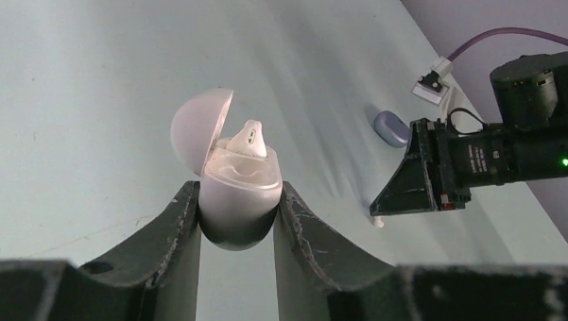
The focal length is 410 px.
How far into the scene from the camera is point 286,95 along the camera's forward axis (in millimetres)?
579

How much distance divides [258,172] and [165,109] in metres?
0.367

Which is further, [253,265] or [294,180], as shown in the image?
[294,180]

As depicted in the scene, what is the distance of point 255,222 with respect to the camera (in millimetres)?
118

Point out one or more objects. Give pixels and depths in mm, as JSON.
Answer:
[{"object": "purple case", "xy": [391, 127], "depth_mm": 637}]

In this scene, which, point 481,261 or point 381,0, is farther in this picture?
point 381,0

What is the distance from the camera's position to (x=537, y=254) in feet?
2.358

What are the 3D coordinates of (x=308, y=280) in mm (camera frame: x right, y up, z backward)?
(4, -20, -71)

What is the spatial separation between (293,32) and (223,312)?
455mm

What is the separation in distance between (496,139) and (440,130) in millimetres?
52

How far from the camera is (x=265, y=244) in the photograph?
0.445 m

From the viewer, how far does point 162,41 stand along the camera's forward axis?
504 mm

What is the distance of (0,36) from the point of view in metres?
0.389

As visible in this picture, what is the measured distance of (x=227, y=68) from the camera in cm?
54.2

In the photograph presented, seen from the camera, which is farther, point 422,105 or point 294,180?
point 422,105

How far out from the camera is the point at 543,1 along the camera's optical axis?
2.612 feet

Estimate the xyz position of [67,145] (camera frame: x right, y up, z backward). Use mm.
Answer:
(-210, 14, -376)

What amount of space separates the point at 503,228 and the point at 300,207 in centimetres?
69.2
